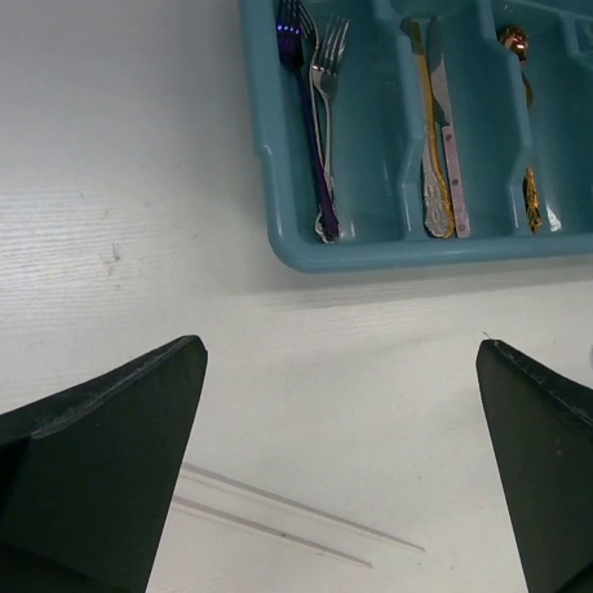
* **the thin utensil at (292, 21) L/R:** Left.
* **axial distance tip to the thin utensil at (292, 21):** 37.7 cm.
